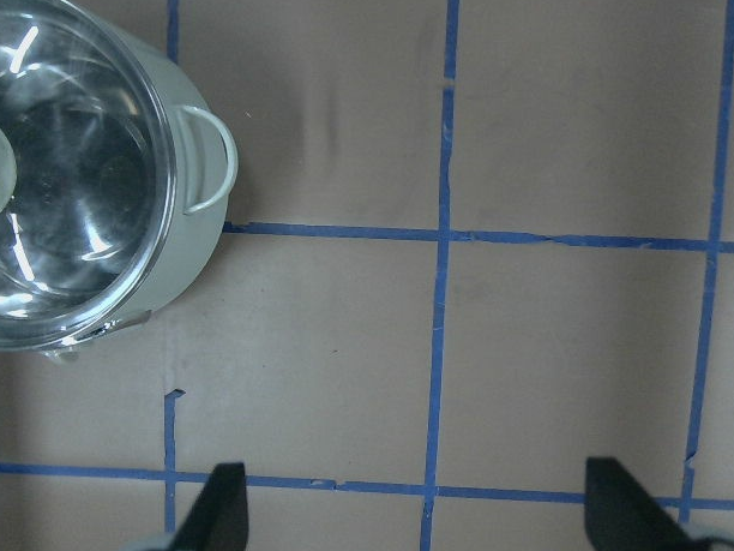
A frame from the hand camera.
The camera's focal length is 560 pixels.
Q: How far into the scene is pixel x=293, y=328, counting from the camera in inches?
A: ~20.0 inches
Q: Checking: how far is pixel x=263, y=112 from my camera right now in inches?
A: ~19.2 inches
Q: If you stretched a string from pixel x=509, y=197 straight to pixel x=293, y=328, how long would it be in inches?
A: ~8.9 inches
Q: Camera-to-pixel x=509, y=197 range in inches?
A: ~19.2 inches
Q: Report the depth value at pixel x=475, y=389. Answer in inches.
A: ~20.0 inches
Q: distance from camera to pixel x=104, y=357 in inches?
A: ~20.4 inches
